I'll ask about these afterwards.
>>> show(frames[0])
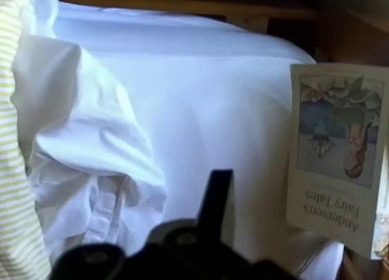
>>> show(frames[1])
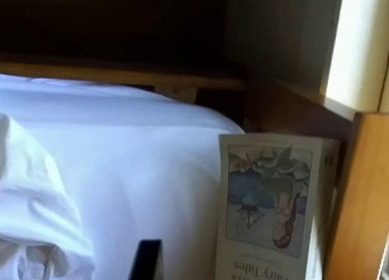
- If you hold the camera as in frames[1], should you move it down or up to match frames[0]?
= down
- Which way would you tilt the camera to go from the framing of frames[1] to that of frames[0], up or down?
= down
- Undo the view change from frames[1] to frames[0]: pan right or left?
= right
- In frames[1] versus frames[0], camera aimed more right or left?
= right
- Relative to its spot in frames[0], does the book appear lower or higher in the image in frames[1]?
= lower
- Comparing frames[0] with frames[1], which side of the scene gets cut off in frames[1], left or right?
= left
